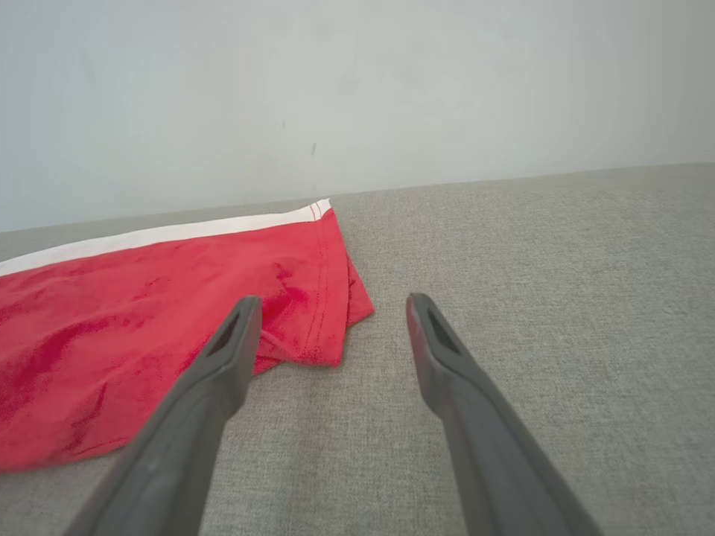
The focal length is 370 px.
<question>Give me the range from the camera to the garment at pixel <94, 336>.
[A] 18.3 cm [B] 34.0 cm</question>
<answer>[A] 18.3 cm</answer>
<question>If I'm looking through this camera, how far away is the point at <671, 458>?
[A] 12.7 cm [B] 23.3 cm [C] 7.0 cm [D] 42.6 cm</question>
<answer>[A] 12.7 cm</answer>
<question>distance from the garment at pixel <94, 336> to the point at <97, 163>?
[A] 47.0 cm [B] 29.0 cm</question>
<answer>[A] 47.0 cm</answer>
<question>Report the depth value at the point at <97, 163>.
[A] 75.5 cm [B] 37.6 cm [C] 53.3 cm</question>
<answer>[C] 53.3 cm</answer>
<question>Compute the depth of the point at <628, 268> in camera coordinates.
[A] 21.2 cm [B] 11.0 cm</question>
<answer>[A] 21.2 cm</answer>
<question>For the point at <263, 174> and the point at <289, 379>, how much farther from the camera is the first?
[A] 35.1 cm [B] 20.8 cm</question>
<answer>[A] 35.1 cm</answer>
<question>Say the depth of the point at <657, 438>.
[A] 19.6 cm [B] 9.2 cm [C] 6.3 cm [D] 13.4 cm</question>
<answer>[D] 13.4 cm</answer>
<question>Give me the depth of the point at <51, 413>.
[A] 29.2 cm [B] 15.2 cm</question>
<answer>[B] 15.2 cm</answer>
